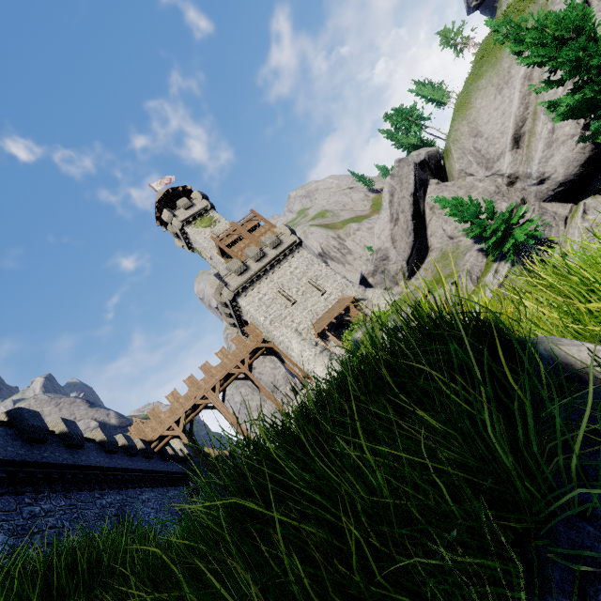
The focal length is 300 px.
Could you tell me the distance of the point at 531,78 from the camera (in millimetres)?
30578

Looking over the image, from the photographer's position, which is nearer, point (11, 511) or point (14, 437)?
point (11, 511)

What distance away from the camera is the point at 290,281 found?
32.3 meters

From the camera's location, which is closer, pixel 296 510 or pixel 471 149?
pixel 296 510

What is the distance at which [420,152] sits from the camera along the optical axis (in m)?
38.9

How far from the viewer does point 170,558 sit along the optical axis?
246cm

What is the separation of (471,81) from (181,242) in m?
44.1

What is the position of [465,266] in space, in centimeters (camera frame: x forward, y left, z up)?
(3156, -1731, 360)

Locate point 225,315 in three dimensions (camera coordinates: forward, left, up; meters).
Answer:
(36.19, 8.99, -1.87)

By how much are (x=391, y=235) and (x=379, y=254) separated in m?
2.78

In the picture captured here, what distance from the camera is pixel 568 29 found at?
9453mm

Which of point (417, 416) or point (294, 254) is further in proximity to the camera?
point (294, 254)

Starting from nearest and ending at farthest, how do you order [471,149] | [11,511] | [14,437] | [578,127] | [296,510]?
[296,510] < [11,511] < [14,437] < [578,127] < [471,149]

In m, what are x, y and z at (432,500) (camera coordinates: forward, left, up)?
(1.26, -0.55, -0.84)

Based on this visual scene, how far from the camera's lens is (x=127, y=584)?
2.17 meters

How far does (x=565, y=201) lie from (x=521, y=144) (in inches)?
298

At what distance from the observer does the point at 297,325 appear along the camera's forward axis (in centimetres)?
2961

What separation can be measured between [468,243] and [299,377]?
24179 millimetres

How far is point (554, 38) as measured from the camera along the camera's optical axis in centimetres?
997

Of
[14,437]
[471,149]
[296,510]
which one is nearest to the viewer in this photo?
[296,510]

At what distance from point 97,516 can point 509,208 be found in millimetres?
36891

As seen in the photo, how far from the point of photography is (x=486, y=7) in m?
64.4

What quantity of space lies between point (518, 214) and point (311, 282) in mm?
19798
